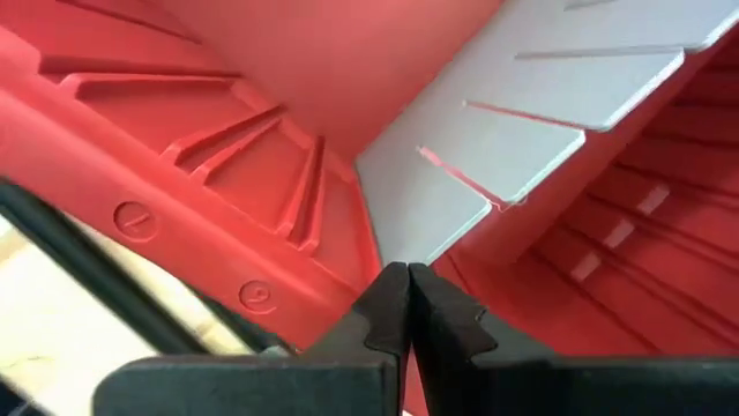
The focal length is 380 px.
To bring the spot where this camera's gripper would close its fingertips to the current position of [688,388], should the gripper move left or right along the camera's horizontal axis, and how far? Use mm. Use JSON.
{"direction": "right", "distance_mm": 20}

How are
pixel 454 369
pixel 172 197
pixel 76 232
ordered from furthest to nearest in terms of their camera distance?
pixel 76 232, pixel 172 197, pixel 454 369

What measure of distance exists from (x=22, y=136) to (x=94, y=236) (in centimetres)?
24.3

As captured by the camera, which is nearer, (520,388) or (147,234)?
(520,388)

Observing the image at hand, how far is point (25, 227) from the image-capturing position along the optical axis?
259 mm

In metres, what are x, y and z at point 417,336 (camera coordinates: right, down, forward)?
(0.011, 0.030, 0.089)

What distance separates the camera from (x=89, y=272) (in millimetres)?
273

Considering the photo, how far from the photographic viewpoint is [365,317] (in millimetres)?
70

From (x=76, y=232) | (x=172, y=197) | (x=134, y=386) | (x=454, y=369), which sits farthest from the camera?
(x=76, y=232)

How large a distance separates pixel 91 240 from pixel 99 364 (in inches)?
4.18

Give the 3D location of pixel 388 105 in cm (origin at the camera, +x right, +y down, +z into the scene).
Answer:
(1.0, -7.1, 25.0)

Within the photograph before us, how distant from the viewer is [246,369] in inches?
1.37

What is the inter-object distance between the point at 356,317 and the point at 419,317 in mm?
22

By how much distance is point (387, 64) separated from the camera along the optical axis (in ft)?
0.794

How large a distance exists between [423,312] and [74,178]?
0.270ft

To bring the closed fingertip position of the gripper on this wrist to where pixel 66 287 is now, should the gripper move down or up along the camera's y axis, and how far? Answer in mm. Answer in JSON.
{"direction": "down", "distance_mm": 38}

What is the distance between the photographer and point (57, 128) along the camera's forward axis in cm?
7.9

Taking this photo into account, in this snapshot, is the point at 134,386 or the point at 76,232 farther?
the point at 76,232

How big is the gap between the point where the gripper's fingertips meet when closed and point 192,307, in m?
0.246

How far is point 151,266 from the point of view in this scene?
28.2 cm

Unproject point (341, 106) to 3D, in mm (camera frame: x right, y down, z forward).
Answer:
(-21, -69, 245)

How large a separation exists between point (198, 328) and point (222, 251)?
247 mm

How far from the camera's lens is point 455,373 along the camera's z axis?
6.4cm

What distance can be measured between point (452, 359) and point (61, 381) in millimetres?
373

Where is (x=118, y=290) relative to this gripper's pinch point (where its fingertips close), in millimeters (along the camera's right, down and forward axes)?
(-201, 40, 169)

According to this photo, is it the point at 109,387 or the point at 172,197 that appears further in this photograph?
the point at 172,197

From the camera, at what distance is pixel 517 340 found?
62 mm
